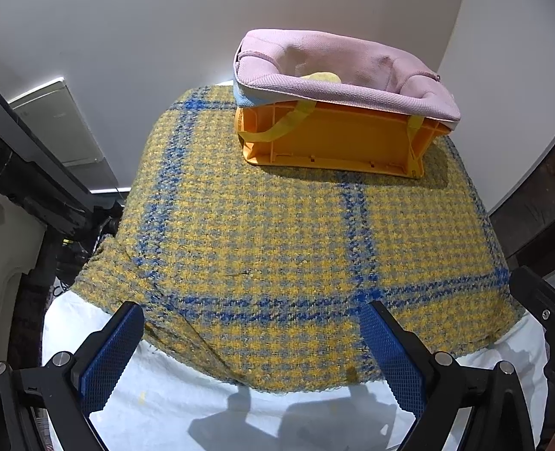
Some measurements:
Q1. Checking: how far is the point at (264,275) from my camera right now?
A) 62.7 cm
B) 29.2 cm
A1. B) 29.2 cm

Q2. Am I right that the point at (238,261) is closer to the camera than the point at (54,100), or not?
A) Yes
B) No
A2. A) Yes

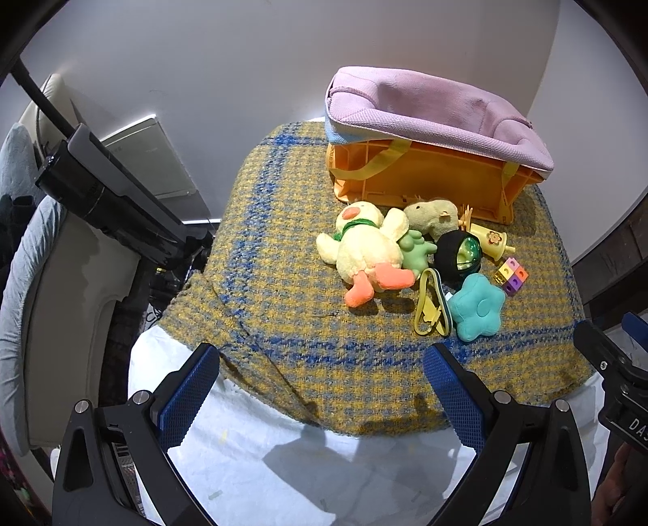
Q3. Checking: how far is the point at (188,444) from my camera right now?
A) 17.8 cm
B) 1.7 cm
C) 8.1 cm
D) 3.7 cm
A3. A) 17.8 cm

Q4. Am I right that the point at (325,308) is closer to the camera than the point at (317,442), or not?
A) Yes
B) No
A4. B) No

